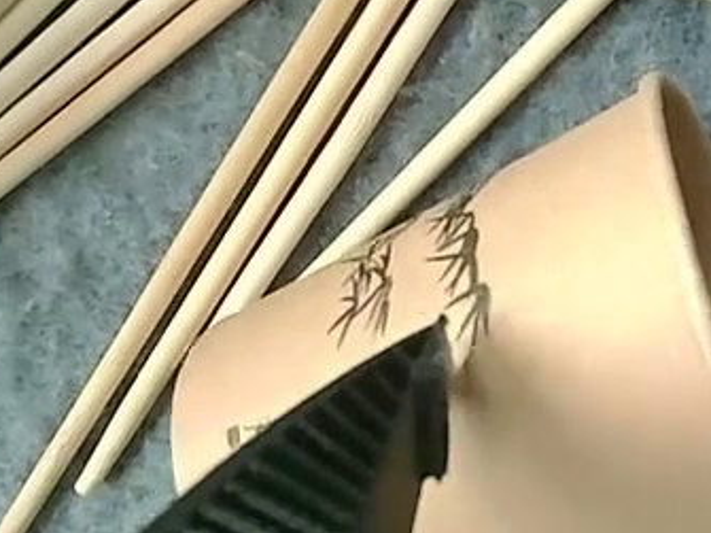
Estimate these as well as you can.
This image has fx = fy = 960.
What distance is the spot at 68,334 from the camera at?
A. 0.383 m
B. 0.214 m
B
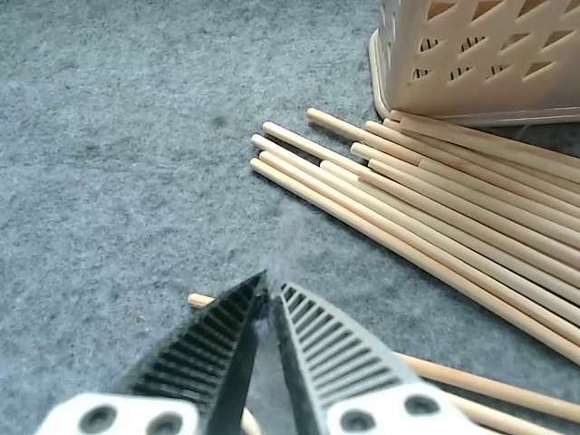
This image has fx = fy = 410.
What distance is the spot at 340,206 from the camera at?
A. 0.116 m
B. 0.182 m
B
